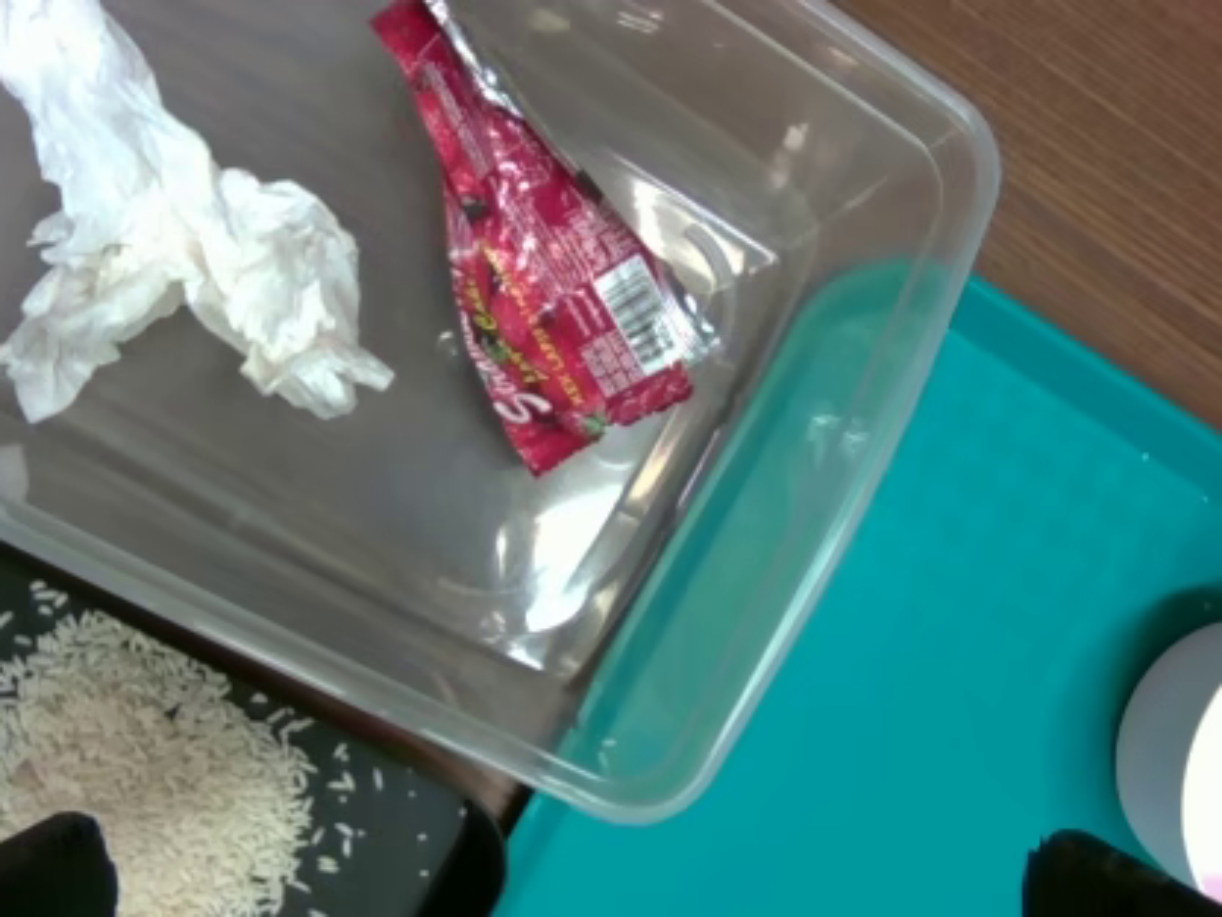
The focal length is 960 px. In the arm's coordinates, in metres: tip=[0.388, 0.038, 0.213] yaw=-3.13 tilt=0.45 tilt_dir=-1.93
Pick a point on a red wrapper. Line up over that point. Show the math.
Red wrapper: at (580, 327)
Spot straight below the gripper: (453, 609)
Error right in the image: about 0.035 m
Error up in the image: about 0.088 m
Image right, in the arm's axes = (cos(yaw), sin(yaw)) = (cos(-3.13), sin(-3.13)) = (-1.000, -0.012)
Image up, in the arm's axes = (-sin(yaw), cos(yaw)) = (0.012, -1.000)
Move = error right * image right + error up * image up = 0.035 * (-1.000, -0.012) + 0.088 * (0.012, -1.000) = (-0.034, -0.088) m
Target = tip + move = (0.388, 0.038) + (-0.034, -0.088) = (0.354, -0.050) m
Distance to move = sqrt((-0.034)^2 + (-0.088)^2) = 0.094 m
Already lined up (within 0.02 m)? 0.094 >= 0.02, so no
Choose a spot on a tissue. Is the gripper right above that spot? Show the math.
Tissue: at (174, 233)
Spot straight below the gripper: (453, 609)
Error right in the image: about -0.074 m
Error up in the image: about 0.104 m
Image right, in the arm's axes = (cos(yaw), sin(yaw)) = (cos(-3.13), sin(-3.13)) = (-1.000, -0.012)
Image up, in the arm's axes = (-sin(yaw), cos(yaw)) = (0.012, -1.000)
Move = error right * image right + error up * image up = -0.074 * (-1.000, -0.012) + 0.104 * (0.012, -1.000) = (0.075, -0.103) m
Target = tip + move = (0.388, 0.038) + (0.075, -0.103) = (0.463, -0.065) m
Distance to move = sqrt(0.075^2 + (-0.103)^2) = 0.127 m
Lined up (within 0.02 m)? 0.127 >= 0.02, so no
